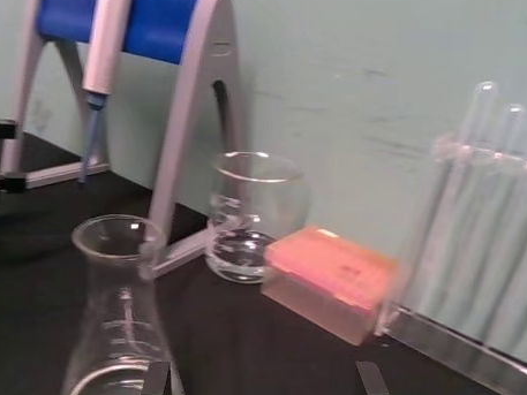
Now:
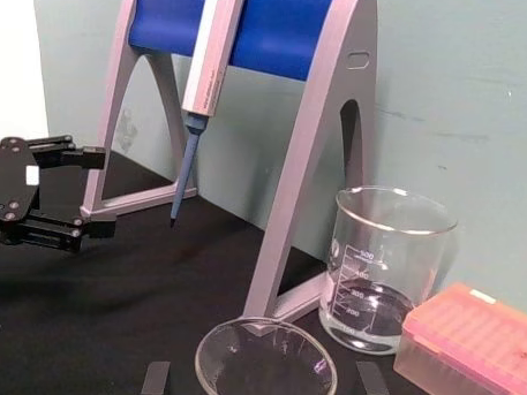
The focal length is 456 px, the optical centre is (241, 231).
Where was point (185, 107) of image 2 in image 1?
[85, 87]
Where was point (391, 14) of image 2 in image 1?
[253, 12]
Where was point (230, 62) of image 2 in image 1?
[123, 49]
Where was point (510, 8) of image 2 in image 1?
[332, 12]
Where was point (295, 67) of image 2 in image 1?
[173, 53]
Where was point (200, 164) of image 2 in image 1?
[109, 143]
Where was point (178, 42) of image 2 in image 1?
[79, 30]
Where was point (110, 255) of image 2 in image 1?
[26, 219]
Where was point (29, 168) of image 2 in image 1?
out of view
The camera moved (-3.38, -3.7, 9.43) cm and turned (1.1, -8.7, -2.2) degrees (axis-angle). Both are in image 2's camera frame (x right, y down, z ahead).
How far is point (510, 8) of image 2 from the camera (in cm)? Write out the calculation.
In image 1: (332, 12)
Lens distortion: small
Corrected for the turn = (332, 12) rotated by (-1.1, 8.7, 2.2) degrees = (414, 18)
Disparity in x = 414 − 510 = -96 px
Pixels from centre = 414 − 241 = 173 px
Depth = (focal length × move right − pixels from centre × move ahead) / disparity = (456 × (-3.38) − 173 × 9.43) / (-96) = (-1541.28 − 1631.39) / (-96) = -3172.67 / (-96) = 33.0 cm
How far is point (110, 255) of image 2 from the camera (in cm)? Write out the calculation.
In image 1: (26, 219)
Lens distortion: small
Corrected for the turn = (26, 219) rotated by (-1.1, 8.7, 2.2) degrees = (106, 222)
Disparity in y = 222 − 255 = -33 px
Pixels from centre = 222 − 231 = -9 px
Depth = (focal length × move down − pixels from centre × move ahead) / disparity = (456 × (-3.7) − (-9) × 9.43) / (-33) = (-1687.2 − (-84.87)) / (-33) = -1602.33 / (-33) = 48.6 cm
